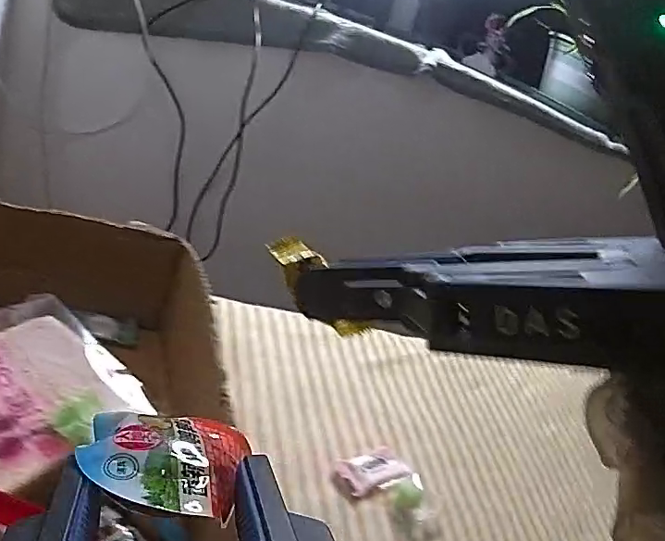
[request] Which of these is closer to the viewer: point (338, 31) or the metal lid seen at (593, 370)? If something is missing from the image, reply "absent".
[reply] absent
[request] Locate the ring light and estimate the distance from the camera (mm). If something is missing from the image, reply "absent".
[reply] absent
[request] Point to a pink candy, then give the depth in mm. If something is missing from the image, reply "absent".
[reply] (374, 472), 282mm
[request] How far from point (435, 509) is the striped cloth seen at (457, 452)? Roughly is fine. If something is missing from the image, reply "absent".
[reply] 54mm
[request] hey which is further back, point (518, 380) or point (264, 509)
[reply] point (518, 380)
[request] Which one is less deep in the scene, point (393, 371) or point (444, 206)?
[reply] point (393, 371)
